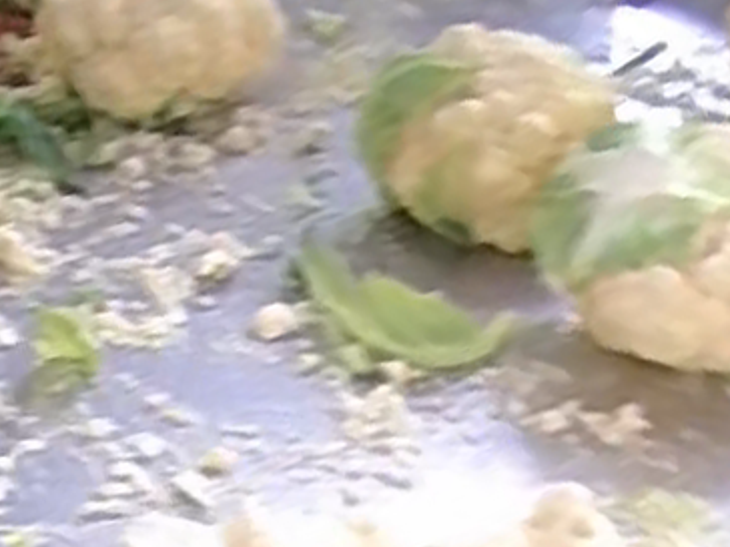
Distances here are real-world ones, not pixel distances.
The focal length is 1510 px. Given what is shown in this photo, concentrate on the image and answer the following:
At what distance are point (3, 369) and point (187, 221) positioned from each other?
230 millimetres

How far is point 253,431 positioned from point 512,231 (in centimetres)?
27.7

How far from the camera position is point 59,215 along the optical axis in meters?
1.066

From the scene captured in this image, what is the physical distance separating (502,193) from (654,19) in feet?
1.785

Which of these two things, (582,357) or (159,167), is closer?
(582,357)

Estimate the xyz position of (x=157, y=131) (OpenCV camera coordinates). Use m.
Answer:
(-0.161, -0.110, 1.158)

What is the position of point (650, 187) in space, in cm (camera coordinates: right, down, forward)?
(17.0, -5.2, 91.8)

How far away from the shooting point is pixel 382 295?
98.4cm

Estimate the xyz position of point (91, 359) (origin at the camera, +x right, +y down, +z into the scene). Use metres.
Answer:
(-0.167, 0.053, 0.911)

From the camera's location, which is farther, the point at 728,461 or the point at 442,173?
the point at 442,173

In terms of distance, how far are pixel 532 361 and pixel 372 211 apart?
194 mm

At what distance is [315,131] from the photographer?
3.932ft

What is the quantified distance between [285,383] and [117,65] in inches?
13.71

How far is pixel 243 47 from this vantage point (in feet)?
3.853

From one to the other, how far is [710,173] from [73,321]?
0.402 metres

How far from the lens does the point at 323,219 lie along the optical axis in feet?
3.574

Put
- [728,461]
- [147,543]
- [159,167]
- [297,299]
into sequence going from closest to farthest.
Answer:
[147,543] < [728,461] < [297,299] < [159,167]

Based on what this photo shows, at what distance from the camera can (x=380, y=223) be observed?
1088mm

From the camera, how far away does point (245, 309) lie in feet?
3.257

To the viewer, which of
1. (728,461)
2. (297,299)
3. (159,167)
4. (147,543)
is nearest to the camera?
(147,543)

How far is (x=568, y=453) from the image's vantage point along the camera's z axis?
894 mm

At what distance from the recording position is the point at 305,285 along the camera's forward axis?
1.019 meters

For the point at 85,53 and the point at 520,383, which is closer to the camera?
the point at 520,383
